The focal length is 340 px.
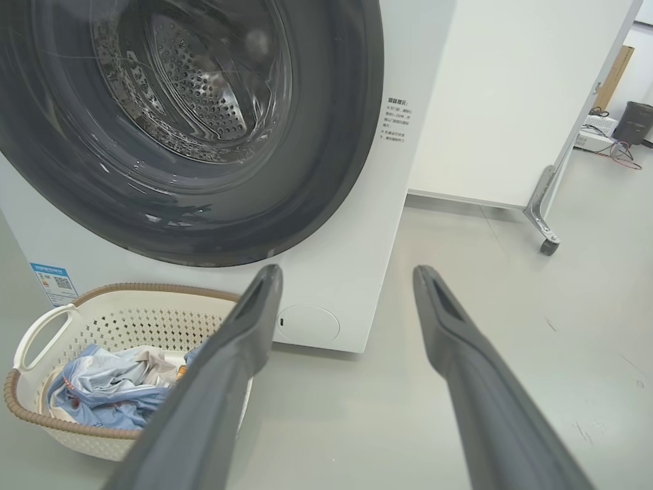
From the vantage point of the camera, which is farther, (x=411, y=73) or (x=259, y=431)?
(x=259, y=431)

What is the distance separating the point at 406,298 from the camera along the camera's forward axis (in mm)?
778

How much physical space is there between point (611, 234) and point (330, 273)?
49.74 inches

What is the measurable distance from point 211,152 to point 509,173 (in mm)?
952

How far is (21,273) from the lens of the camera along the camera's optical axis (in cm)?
71.4

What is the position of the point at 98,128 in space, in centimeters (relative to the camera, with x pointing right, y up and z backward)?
(-28.5, 14.5, -42.4)

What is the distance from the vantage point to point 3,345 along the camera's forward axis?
565 millimetres

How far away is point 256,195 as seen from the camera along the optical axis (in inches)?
16.08

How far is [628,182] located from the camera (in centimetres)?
173.7

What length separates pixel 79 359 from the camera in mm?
448

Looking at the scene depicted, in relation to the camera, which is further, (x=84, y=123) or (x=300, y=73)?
(x=84, y=123)

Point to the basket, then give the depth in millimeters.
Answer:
(29, 409), 369 millimeters

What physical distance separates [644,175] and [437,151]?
1.758 m

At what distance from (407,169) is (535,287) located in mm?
694

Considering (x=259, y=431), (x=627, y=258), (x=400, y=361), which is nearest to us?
(x=259, y=431)

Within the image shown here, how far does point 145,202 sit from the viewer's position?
428 mm

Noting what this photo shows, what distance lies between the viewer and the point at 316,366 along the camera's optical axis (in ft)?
1.961

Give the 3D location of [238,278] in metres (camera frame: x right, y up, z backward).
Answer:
(-0.136, -0.051, -0.513)
